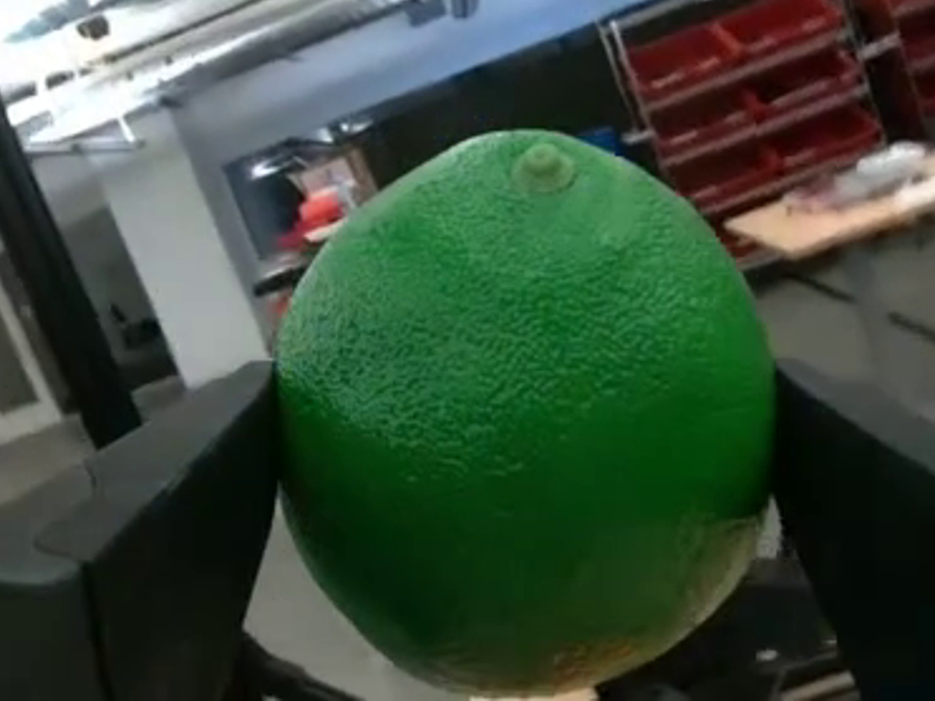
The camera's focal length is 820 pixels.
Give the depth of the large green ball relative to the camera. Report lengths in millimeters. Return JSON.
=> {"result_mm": 85}
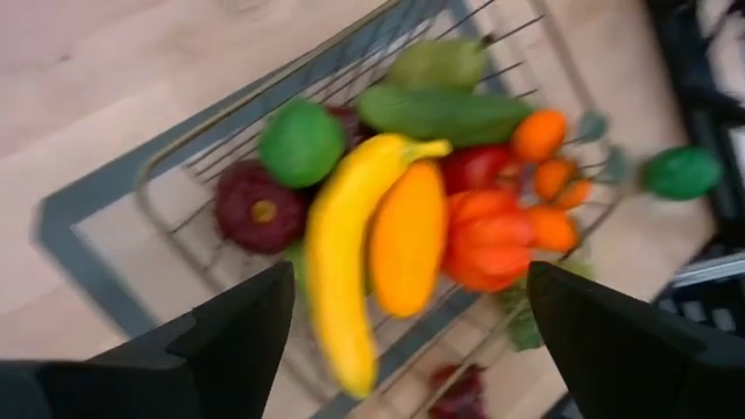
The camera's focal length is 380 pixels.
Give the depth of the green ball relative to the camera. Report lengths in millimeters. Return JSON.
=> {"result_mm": 204}
